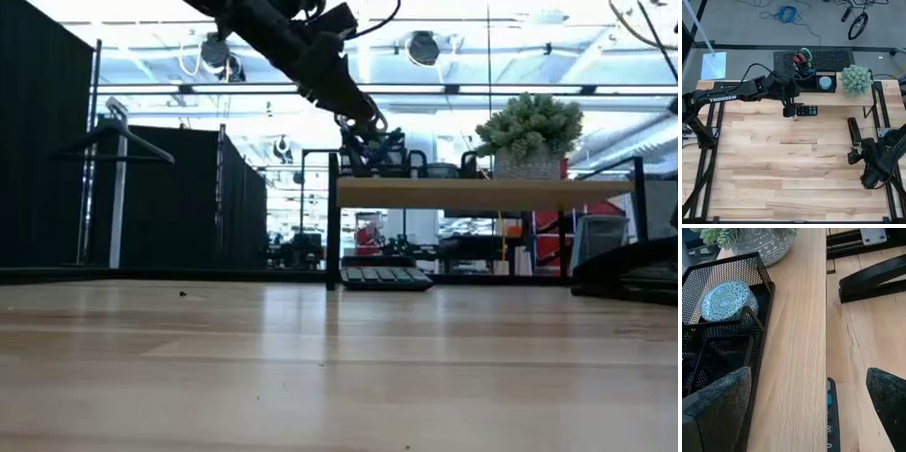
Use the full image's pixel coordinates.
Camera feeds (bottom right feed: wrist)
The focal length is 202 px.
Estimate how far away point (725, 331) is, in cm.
20.1
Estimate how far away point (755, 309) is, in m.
0.234
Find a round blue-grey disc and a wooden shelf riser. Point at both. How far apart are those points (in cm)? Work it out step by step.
Round blue-grey disc: at (727, 299), depth ≈ 22.1 cm
Wooden shelf riser: at (797, 321), depth ≈ 23.3 cm
Offset in the image plane ≈ 8.0 cm
Depth offset = 23.3 − 22.1 = 1.2 cm
Distance = √(offset in the image plane² + depth offset²) = √(8.0² + 1.2²) = 8.1 cm
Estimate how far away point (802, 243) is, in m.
0.313
